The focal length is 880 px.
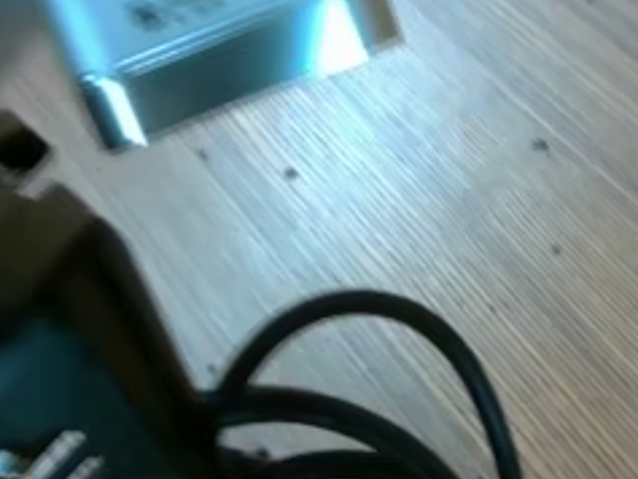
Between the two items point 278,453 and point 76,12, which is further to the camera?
point 278,453

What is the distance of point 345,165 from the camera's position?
0.377m

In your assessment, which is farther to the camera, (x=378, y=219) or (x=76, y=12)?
(x=378, y=219)

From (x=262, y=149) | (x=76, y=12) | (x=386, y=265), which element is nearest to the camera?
(x=76, y=12)

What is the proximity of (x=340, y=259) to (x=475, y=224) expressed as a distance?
5.7 cm

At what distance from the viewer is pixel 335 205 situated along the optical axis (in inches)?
14.63

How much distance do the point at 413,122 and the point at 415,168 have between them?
0.022 m

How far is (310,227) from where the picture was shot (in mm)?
371

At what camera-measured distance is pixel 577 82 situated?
362 millimetres

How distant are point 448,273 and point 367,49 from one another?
0.242 meters

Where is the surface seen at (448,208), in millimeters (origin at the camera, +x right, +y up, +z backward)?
(53, 12, -357)

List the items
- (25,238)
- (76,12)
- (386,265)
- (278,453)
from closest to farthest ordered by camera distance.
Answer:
(76,12) < (25,238) < (278,453) < (386,265)

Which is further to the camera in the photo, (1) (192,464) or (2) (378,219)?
(2) (378,219)

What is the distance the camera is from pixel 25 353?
119 mm

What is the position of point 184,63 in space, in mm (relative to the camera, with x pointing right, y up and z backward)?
(-16, 22, -111)

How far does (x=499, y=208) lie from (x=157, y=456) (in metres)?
0.242

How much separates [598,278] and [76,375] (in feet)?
0.817

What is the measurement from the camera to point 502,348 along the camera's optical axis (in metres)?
0.329

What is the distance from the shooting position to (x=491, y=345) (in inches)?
12.98

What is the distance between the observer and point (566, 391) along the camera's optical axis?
316mm

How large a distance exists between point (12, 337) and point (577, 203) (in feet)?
0.878

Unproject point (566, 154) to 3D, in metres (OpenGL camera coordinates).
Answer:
(0.101, 0.034, -0.351)

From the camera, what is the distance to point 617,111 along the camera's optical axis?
352 mm
